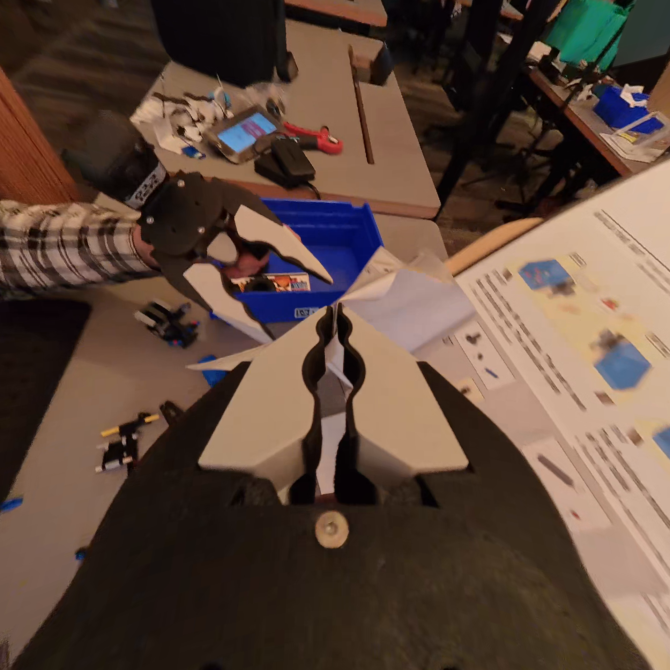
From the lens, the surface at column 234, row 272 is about 0.306 metres away.
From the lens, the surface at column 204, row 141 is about 0.673 metres away.
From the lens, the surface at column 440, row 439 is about 0.070 metres away.
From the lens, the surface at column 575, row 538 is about 0.178 metres away.
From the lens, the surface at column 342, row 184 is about 0.680 metres away.
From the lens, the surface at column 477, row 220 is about 2.047 metres away.
